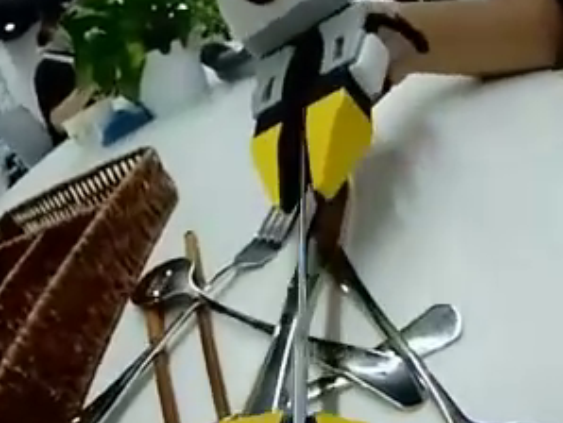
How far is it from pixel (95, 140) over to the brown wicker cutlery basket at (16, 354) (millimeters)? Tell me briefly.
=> About 730 millimetres.
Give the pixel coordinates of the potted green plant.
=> (138, 23)
